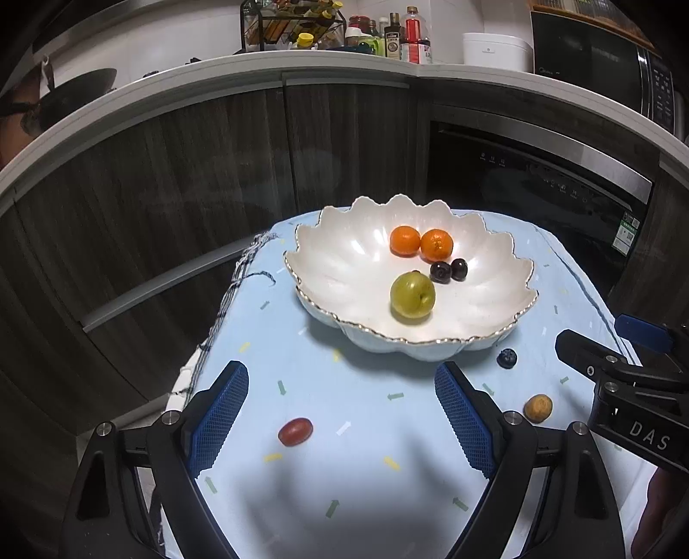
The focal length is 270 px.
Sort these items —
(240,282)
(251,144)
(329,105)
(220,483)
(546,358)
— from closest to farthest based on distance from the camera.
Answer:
(220,483) → (546,358) → (240,282) → (251,144) → (329,105)

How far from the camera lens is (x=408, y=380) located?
0.23 metres

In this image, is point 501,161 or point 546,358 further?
point 501,161

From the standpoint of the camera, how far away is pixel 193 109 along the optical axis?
1.079ft

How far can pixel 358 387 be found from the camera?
0.23 m

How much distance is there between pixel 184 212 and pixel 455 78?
0.68 metres

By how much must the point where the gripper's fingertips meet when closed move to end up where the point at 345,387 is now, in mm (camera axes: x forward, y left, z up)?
(98, -4, -51)

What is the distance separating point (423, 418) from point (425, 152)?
710 millimetres

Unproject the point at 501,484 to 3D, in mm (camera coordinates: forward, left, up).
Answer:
(43, -40, -48)

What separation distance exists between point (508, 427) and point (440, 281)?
277 millimetres

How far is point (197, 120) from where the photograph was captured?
0.35 metres

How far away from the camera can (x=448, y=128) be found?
1.837 feet

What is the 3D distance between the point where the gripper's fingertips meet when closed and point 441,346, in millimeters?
88

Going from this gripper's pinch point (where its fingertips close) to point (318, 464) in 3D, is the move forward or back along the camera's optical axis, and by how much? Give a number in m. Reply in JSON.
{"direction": "forward", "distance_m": 0.044}

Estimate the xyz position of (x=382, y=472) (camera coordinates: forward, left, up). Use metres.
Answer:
(0.166, -0.032, -0.138)

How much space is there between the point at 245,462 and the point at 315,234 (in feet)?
0.89

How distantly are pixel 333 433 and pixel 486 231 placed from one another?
320 mm

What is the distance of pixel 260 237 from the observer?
17.08 inches

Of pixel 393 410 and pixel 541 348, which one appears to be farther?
pixel 541 348

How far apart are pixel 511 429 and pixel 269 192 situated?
56.3 cm

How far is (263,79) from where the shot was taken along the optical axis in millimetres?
363

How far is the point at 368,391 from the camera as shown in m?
0.23

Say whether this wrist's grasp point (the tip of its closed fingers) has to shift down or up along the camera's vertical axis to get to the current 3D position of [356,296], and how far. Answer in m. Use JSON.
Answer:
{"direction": "up", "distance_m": 0.031}

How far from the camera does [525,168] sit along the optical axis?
0.44 m

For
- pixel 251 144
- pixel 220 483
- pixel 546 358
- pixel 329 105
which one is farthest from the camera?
pixel 329 105

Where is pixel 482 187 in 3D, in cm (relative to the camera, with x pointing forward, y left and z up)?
(56.9, -36.1, 26.9)

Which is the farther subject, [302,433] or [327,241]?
[327,241]
